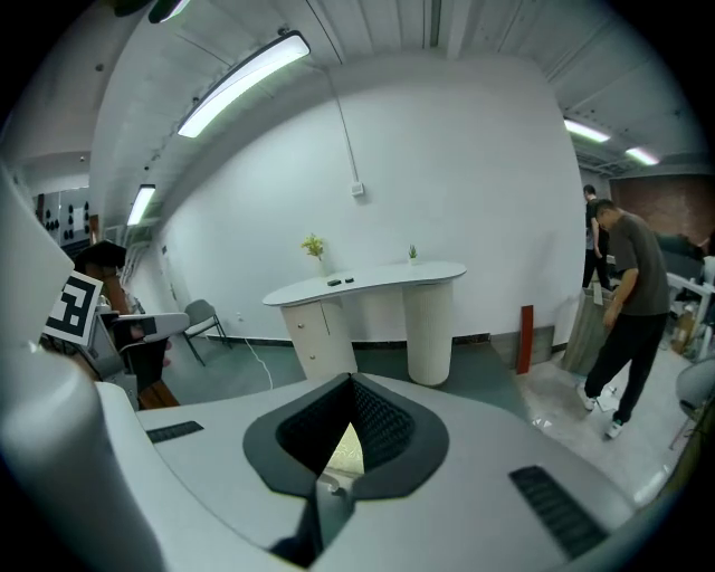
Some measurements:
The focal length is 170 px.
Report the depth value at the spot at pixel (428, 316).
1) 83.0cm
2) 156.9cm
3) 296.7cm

1

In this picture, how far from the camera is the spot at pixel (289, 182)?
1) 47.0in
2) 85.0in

1

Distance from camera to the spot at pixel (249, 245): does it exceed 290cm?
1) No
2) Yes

1

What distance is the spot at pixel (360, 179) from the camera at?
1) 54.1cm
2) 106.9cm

2

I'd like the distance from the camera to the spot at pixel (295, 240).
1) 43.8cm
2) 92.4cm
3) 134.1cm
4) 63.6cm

3

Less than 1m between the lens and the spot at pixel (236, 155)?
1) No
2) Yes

1

